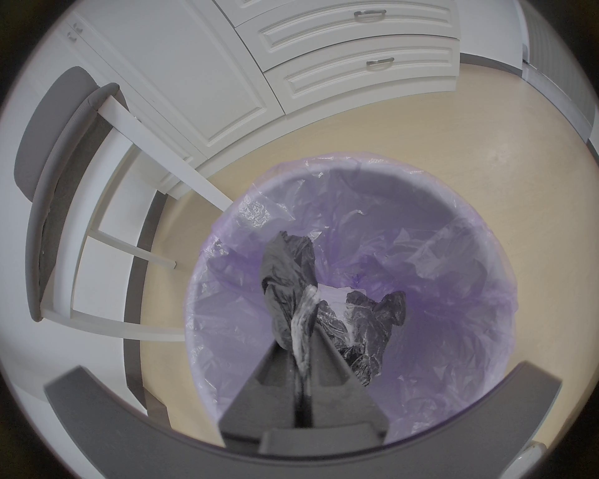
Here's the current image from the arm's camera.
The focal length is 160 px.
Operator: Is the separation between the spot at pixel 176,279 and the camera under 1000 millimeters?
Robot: Yes.
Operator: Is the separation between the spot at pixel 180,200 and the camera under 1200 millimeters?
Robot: Yes.
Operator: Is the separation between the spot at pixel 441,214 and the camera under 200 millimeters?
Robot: Yes.
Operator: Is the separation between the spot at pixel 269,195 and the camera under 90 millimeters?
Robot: No.
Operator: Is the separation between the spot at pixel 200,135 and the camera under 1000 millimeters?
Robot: Yes.
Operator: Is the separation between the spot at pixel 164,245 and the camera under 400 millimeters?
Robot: No.
